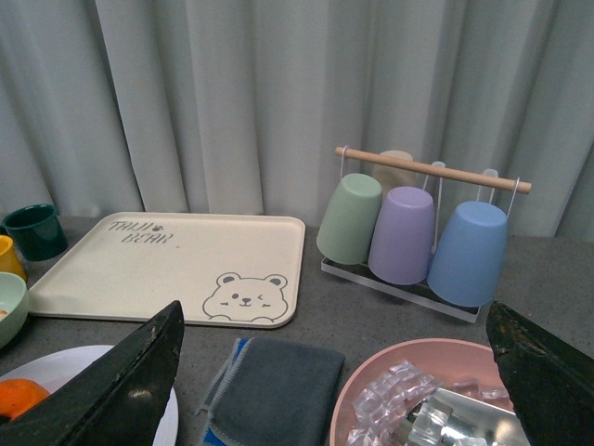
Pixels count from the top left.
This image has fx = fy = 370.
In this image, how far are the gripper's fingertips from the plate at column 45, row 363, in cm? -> Approximately 44.6 centimetres.
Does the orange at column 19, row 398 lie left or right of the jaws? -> Left.
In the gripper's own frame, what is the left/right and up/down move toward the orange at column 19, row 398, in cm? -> Left by 26.3 centimetres, down by 23.5 centimetres.
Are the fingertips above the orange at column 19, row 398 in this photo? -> Yes.
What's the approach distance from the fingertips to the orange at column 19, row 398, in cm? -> Approximately 13.6 centimetres.
